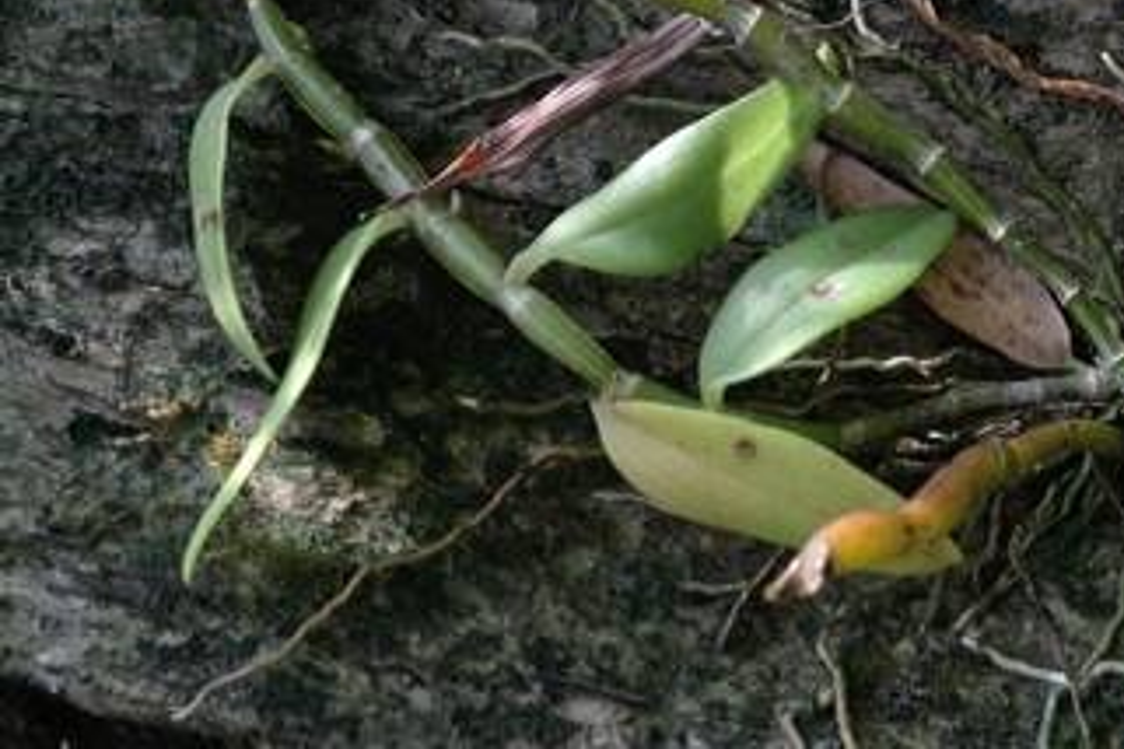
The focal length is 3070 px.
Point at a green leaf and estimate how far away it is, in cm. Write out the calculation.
Pixel: (295, 369)
Opposite edges: (183, 579), (376, 215)
Apparent span = √((376 - 183)² + (579 - 215)²) = 412 px
Actual span ≈ 8.2 cm
Distance from the camera = focal length × actual span / apparent span = 3070 × 8.2 / 412 = 61.1 cm
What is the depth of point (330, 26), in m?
0.64
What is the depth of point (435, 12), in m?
0.64
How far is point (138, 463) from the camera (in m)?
0.63
